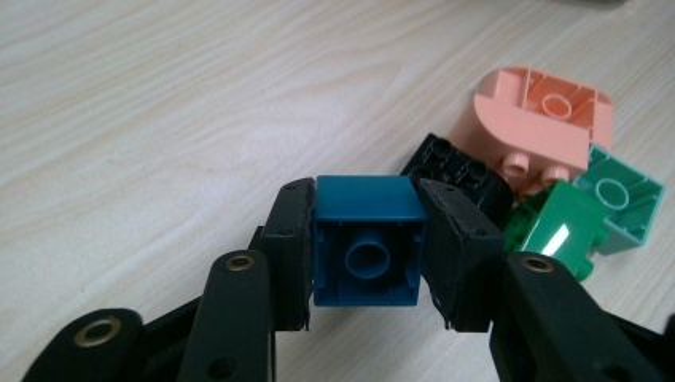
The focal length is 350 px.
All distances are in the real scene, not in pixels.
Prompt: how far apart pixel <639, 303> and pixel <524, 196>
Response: I'd say 63mm.

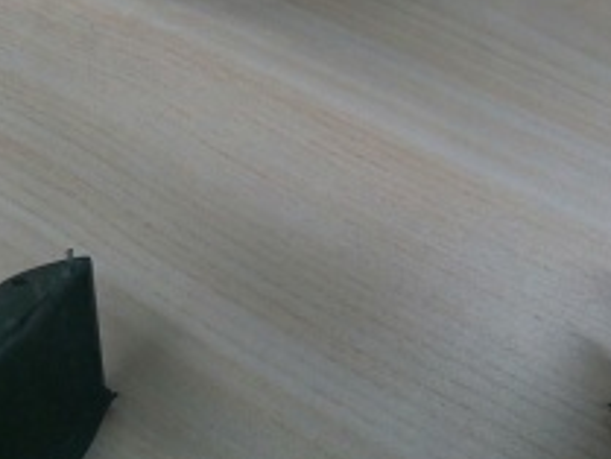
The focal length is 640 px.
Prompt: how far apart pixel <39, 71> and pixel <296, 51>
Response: I'd say 54mm.

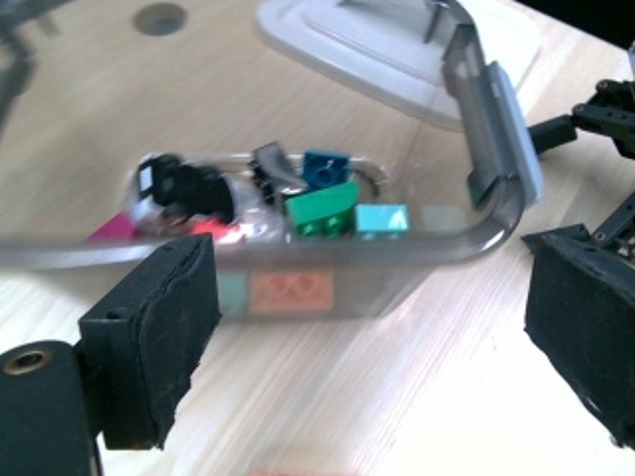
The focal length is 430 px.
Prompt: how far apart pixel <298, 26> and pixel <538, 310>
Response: I'd say 368mm.

